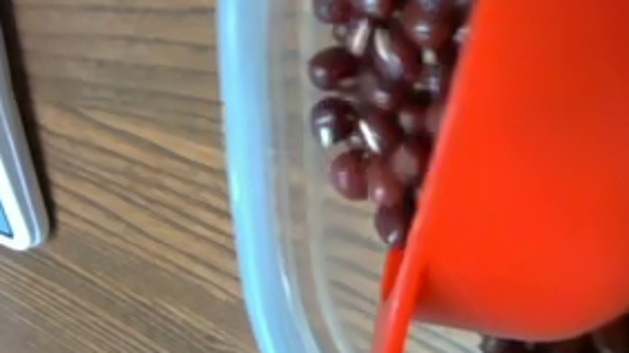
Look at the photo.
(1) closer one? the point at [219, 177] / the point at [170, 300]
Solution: The point at [219, 177].
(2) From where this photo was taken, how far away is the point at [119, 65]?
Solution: Approximately 0.241 metres.
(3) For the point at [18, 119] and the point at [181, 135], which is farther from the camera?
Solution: The point at [18, 119].
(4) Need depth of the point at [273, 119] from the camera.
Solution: Approximately 0.105 metres.
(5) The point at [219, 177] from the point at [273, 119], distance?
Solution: Approximately 0.124 metres.
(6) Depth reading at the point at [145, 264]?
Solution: Approximately 0.268 metres.
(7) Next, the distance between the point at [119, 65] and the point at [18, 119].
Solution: Approximately 0.062 metres.
